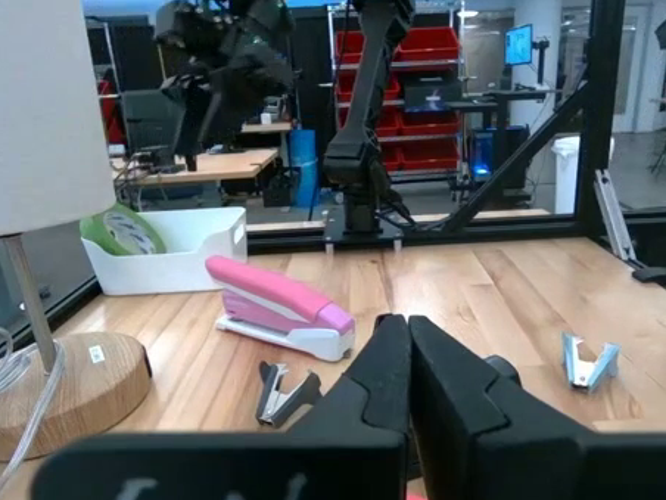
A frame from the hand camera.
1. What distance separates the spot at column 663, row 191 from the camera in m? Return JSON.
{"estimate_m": 3.67}
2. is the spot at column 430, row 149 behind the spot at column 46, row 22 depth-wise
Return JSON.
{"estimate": true}
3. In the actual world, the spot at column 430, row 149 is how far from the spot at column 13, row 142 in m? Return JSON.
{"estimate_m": 4.69}
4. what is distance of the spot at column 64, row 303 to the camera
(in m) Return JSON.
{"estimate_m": 0.61}
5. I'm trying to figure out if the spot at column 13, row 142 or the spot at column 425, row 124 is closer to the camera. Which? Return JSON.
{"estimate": "spot at column 13, row 142"}
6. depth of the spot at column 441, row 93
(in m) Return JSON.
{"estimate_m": 4.72}
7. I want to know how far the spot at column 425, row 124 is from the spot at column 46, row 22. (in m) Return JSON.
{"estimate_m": 4.71}
